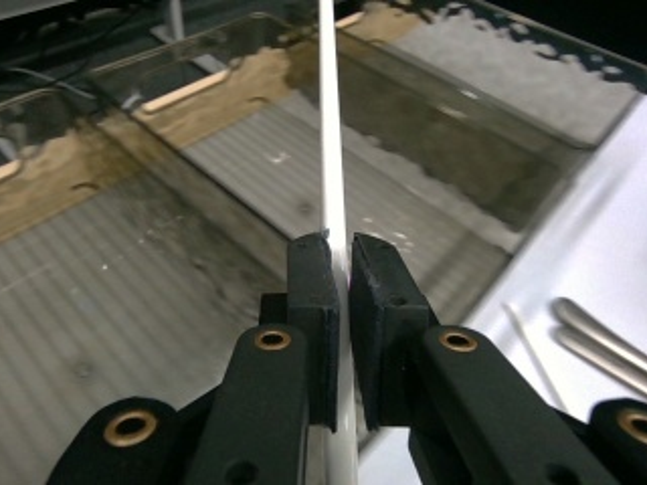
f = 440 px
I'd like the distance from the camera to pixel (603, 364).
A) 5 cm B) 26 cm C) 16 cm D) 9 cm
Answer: B
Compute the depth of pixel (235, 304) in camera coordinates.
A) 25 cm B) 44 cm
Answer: A
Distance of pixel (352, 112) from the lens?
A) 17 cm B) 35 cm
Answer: B
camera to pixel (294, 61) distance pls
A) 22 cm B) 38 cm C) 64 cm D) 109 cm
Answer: B
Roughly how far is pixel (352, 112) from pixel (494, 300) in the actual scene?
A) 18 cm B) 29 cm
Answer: A
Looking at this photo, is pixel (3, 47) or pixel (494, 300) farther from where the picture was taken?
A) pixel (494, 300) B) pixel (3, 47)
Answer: B
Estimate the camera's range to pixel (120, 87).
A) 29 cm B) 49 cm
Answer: A
